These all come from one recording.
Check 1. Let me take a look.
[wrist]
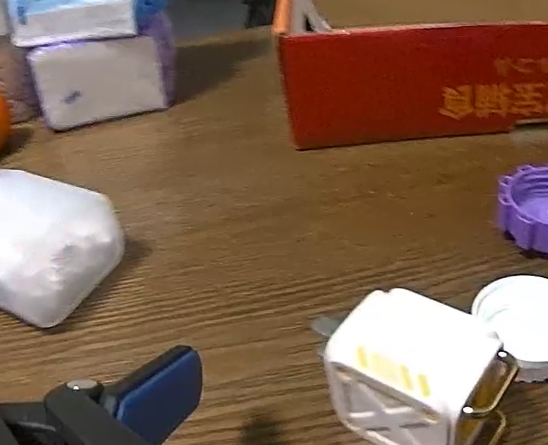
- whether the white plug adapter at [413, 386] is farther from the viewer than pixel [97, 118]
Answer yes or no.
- no
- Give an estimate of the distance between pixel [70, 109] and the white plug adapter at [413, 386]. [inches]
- That's roughly 13.9 inches.
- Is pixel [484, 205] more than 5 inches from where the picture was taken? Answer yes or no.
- yes
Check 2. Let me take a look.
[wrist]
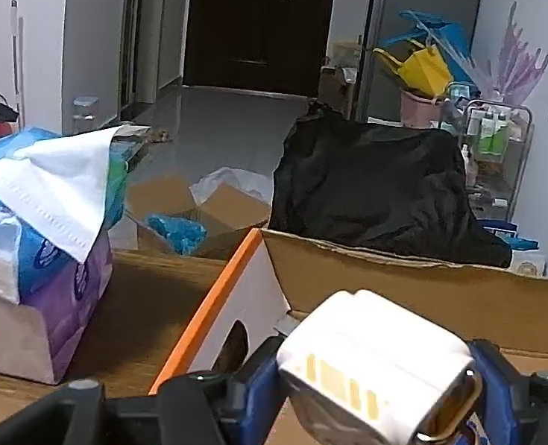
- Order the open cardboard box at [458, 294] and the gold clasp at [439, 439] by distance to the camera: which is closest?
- The gold clasp is in front.
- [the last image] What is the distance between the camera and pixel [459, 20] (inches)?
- That's 104.3 inches.
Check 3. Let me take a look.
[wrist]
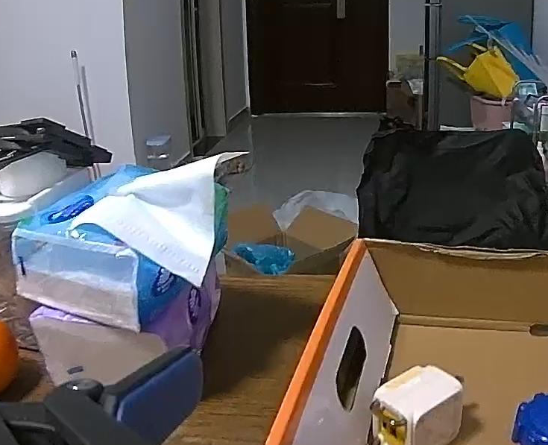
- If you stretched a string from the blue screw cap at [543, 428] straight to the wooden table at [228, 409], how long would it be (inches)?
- approx 7.6 inches
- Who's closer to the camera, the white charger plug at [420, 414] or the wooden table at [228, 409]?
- That would be the white charger plug.
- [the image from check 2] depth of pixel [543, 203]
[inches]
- The camera is 64.6 inches from pixel [543, 203].
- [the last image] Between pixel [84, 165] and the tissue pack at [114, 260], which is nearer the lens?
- That's the tissue pack at [114, 260].
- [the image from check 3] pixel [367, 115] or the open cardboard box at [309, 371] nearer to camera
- The open cardboard box at [309, 371], by the look of it.
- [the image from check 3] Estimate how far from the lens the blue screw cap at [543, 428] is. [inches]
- Depth: 10.7 inches.
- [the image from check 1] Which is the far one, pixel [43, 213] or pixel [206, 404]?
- Farther: pixel [43, 213]
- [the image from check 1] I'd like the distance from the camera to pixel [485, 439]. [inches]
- That's 5.9 inches.
